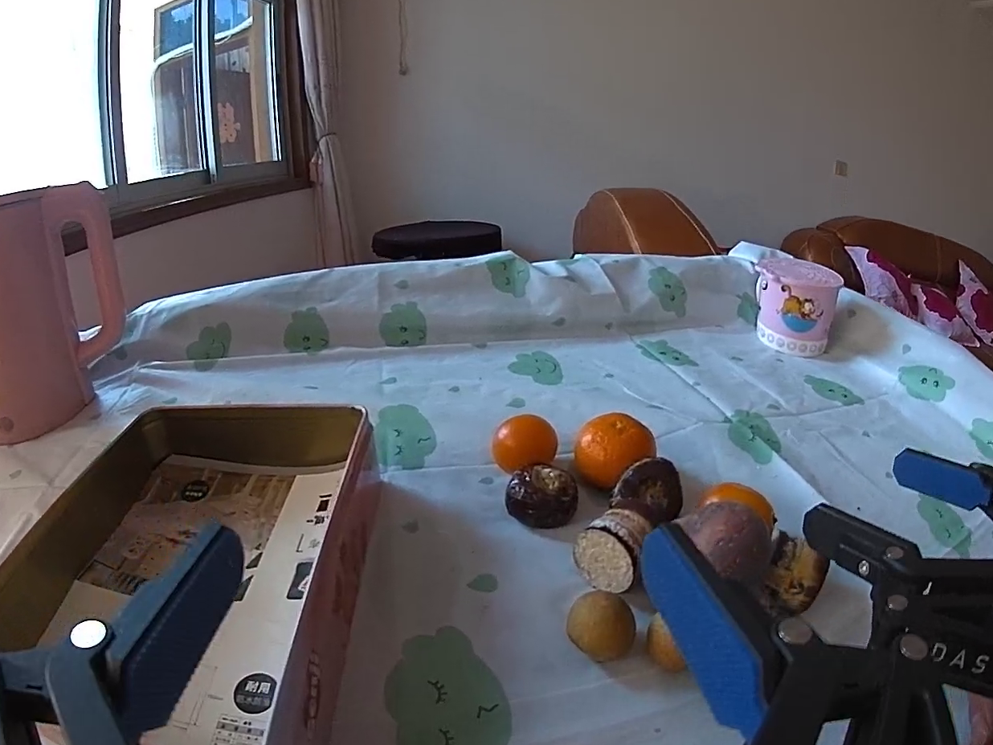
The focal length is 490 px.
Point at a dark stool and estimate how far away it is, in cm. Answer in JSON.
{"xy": [435, 238], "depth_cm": 203.5}
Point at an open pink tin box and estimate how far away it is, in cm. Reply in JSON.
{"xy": [137, 536], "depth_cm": 22.5}
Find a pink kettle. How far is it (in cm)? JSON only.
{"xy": [26, 314], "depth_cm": 30.3}
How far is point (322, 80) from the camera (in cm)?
193.2
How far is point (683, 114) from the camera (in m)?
2.011
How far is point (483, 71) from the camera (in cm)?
212.3
